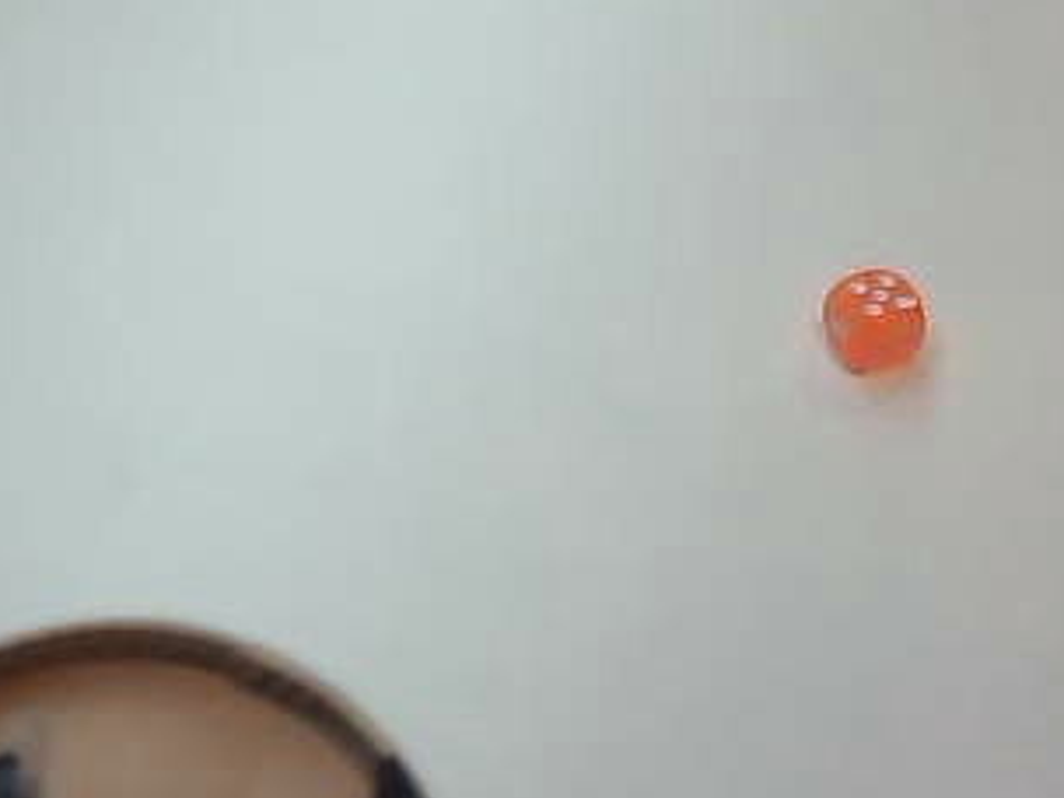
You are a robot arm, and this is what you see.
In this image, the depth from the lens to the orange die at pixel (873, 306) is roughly 25 cm.
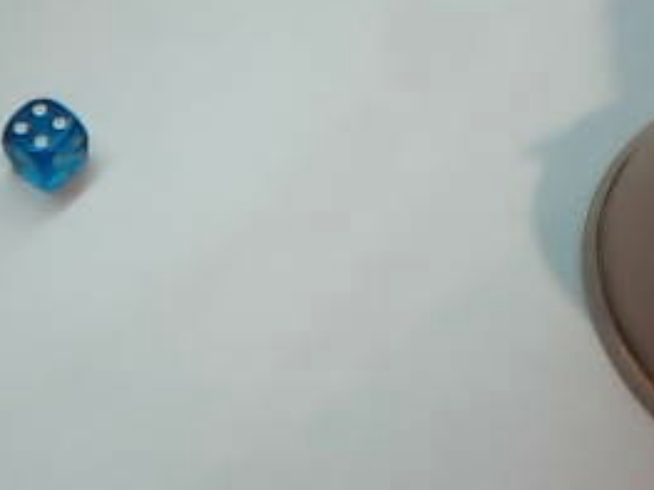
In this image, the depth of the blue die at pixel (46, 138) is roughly 20 cm.
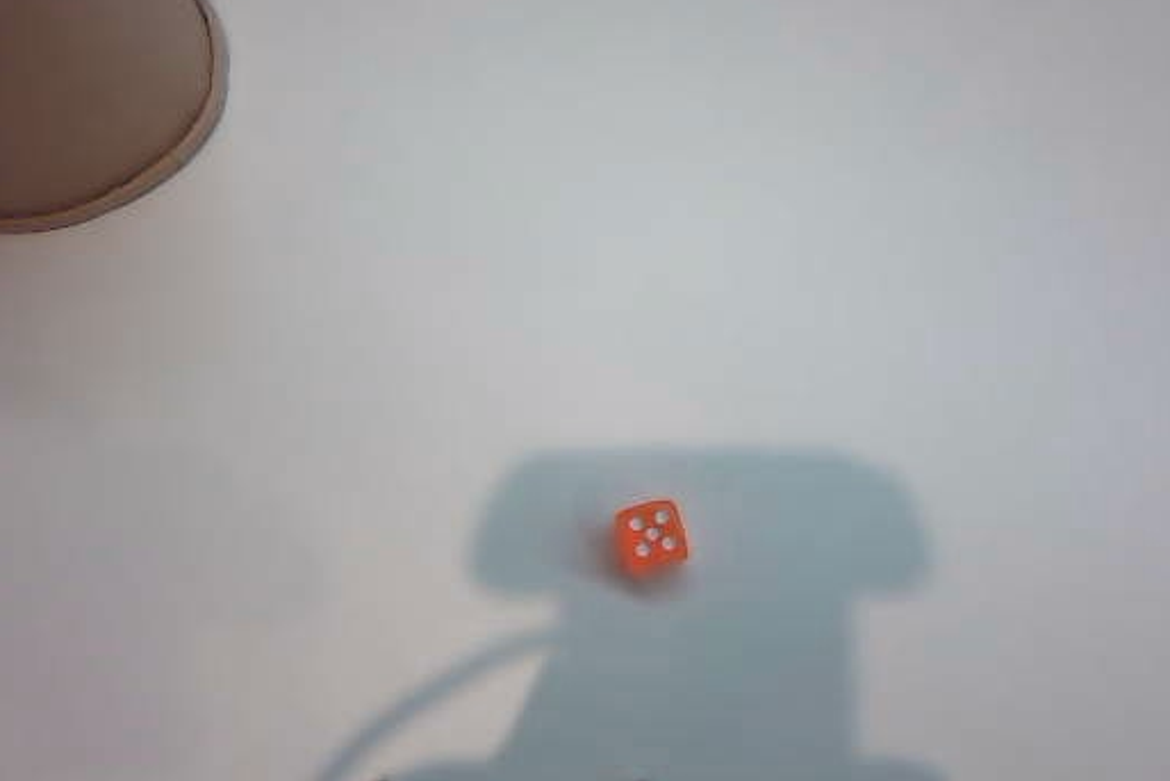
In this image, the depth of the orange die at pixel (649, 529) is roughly 19 cm.
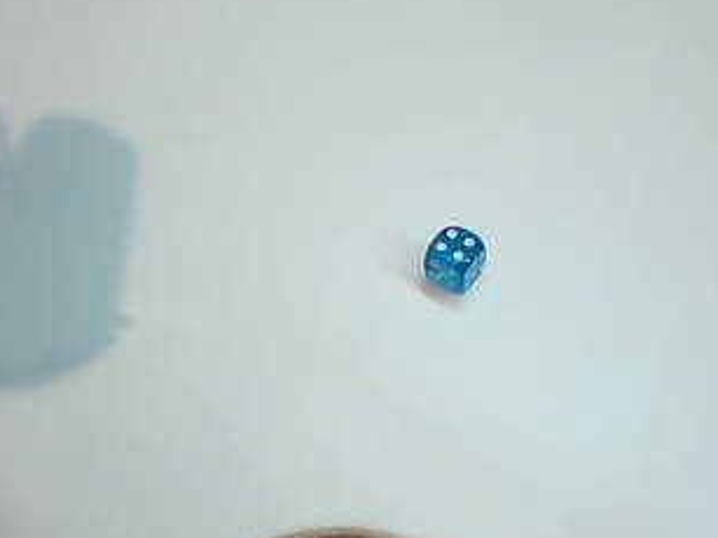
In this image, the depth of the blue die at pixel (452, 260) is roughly 25 cm.
